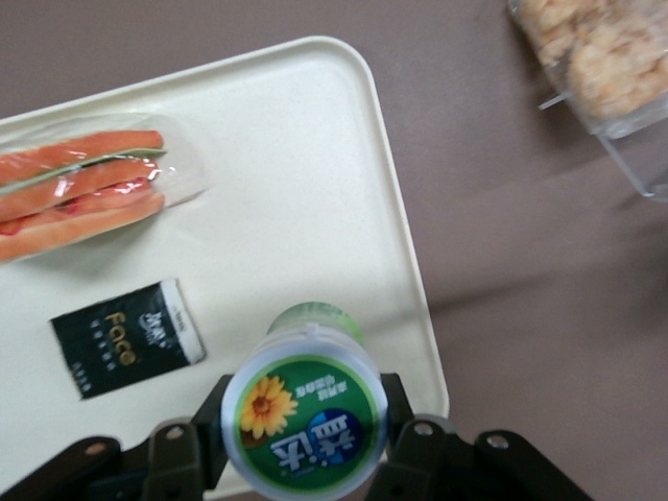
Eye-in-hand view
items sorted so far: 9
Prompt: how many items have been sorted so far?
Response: 9 items have been sorted so far.

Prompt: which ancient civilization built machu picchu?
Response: the inca built machu picchu.

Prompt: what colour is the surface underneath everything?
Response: it's a dull greyish brown.

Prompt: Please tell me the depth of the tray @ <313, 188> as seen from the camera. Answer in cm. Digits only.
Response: 25.6

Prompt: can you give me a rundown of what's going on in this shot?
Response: a black gripper is at the bottom of the view, around a container with a round, flower-printed top, over a pale tray. the tray also has a wrapped sandwich-like item and a small dark packet on it. off to the upper right, there's some clear packaging with lumpy, light tan food inside.

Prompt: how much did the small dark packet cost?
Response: i can't tell its price from the photo.

